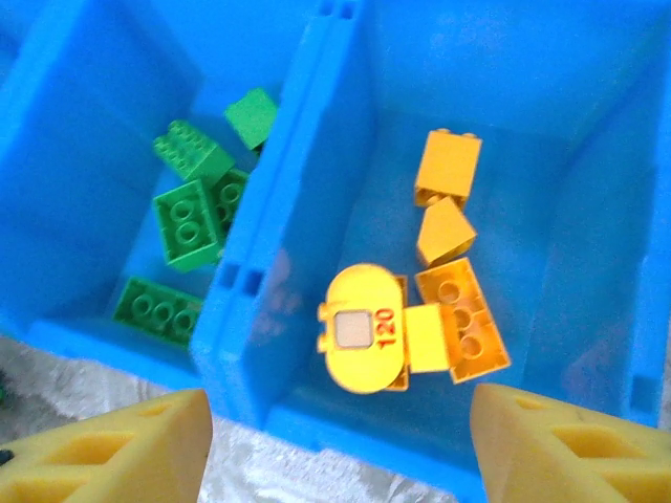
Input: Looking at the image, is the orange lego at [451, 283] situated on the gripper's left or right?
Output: Right
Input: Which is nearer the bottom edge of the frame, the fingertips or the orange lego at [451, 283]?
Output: The fingertips
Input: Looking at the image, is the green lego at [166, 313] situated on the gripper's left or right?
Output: Left
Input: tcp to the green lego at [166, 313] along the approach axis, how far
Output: About 0.155 m
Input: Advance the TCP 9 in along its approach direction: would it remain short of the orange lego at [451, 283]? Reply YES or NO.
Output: NO
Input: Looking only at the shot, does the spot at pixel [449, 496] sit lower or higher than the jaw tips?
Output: Lower
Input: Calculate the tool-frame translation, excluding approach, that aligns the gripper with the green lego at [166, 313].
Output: 0.112 m left, 0.078 m down
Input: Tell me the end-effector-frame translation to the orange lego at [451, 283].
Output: 0.066 m right, 0.046 m down, 0.137 m forward
